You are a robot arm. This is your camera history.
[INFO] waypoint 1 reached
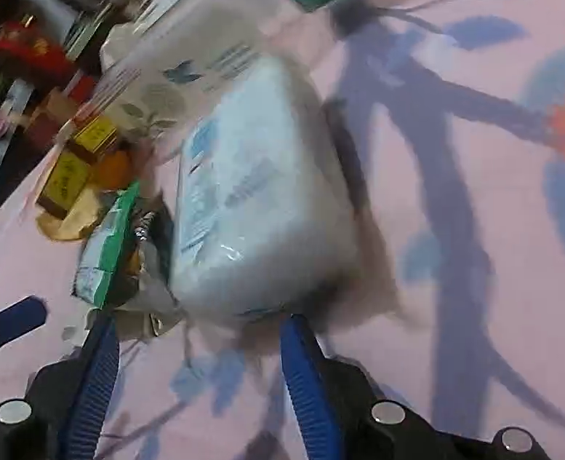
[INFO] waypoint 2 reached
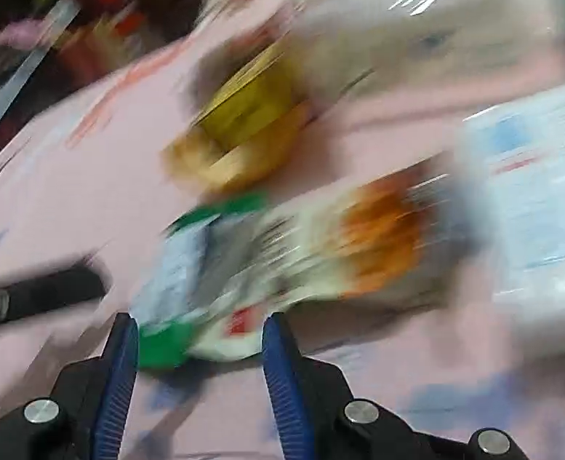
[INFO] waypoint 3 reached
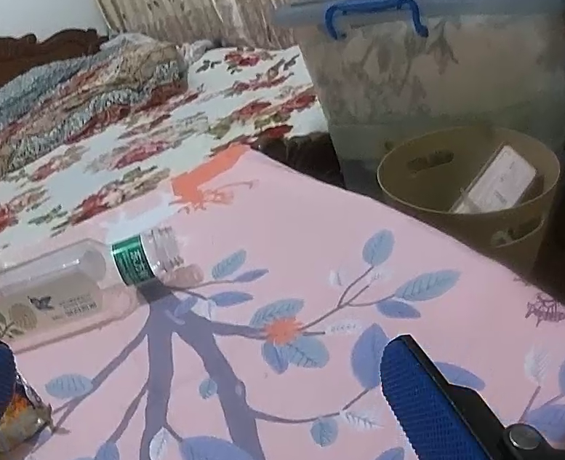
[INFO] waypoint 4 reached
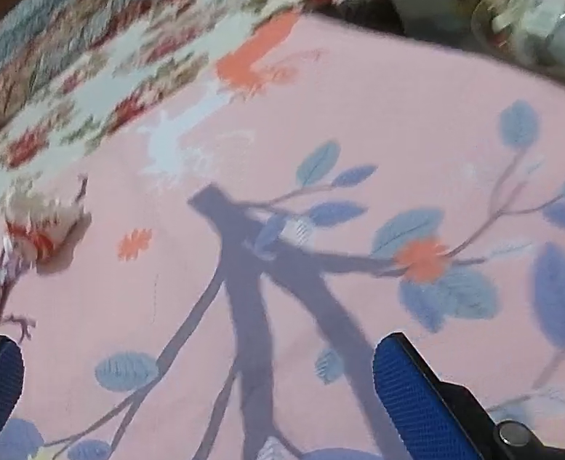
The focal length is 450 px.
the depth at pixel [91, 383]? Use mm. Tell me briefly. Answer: Pixel [91, 383] appears at a camera distance of 235 mm.
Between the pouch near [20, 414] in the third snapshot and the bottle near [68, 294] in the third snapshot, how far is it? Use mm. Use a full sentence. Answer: In the real scene, the bottle near [68, 294] in the third snapshot and the pouch near [20, 414] in the third snapshot are separated by 124 mm, point to point.
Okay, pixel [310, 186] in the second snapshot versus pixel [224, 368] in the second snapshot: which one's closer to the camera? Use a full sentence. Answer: Between pixel [310, 186] in the second snapshot and pixel [224, 368] in the second snapshot, the one that comes first in depth is pixel [224, 368] in the second snapshot.
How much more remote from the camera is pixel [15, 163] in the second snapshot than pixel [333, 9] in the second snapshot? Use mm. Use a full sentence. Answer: The additional distance from the camera to pixel [15, 163] in the second snapshot, beyond pixel [333, 9] in the second snapshot, is 346 mm.
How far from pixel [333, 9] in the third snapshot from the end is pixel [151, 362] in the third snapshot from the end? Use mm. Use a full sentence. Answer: Pixel [333, 9] in the third snapshot from the end lies at a distance from pixel [151, 362] in the third snapshot from the end of about 203 mm.
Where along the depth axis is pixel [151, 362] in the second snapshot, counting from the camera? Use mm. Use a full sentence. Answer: Looking through the camera, pixel [151, 362] in the second snapshot is about 193 mm away.
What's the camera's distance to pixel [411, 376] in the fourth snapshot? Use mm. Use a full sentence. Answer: Seen from the camera, pixel [411, 376] in the fourth snapshot lies at a depth of 97 mm.
